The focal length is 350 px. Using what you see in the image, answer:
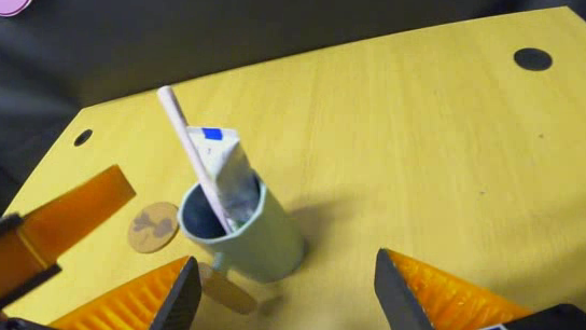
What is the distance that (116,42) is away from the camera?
0.572 m

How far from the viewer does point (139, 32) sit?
21.73 inches

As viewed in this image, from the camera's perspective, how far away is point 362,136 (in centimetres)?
39.7

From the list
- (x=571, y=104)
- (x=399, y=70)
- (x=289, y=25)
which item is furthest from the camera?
(x=289, y=25)

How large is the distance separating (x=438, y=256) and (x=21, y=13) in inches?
33.18

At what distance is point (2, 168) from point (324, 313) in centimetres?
106.5

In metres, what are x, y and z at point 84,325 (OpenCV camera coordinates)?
(-0.067, 0.064, 0.088)

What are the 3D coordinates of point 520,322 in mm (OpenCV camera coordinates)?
(66, 56, 76)

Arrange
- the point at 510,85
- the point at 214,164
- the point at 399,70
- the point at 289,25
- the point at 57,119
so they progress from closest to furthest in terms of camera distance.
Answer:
the point at 214,164
the point at 510,85
the point at 399,70
the point at 289,25
the point at 57,119

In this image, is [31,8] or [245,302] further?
[31,8]

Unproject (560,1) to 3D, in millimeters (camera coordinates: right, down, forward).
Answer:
(476, -294, 401)

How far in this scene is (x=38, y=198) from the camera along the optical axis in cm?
56.4

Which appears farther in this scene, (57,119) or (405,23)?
(57,119)

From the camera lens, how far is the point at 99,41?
0.569 m

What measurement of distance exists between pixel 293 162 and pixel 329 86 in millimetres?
157

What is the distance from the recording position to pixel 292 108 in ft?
1.589

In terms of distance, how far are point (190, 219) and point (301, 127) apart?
0.224m

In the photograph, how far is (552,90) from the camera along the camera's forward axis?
319mm

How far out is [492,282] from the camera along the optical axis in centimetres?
23.0

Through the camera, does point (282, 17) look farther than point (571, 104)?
Yes

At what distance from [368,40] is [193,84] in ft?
1.156

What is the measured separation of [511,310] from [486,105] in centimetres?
32.8

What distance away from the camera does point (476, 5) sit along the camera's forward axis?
451mm
